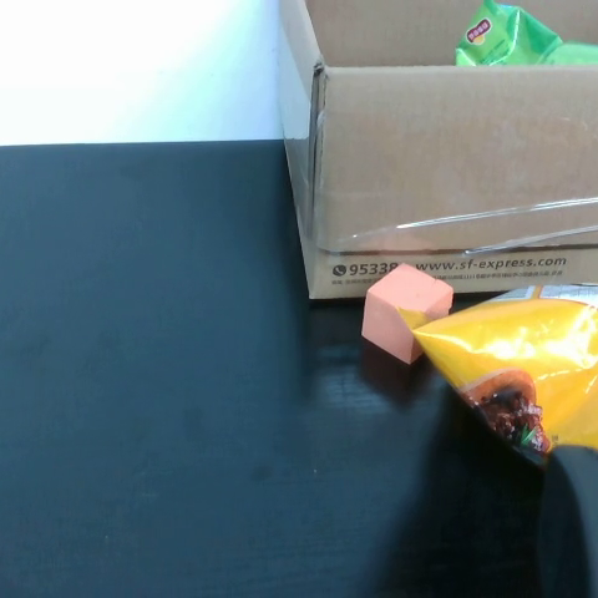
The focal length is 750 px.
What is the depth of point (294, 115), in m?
0.485
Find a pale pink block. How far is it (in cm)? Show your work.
Pixel: (406, 287)
Edge pixels: (380, 346), (425, 274)
Size in pixels = sqrt((425 - 380)**2 + (346 - 274)**2) = 85 px
Physical size ~ 4.9 cm
Distance = focal length * physical size / size in pixels = 750 * 4.9 / 85 = 43.2 cm
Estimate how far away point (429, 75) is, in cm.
36.9
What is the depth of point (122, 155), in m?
0.596
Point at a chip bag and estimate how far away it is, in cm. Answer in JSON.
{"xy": [597, 366], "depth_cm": 29.3}
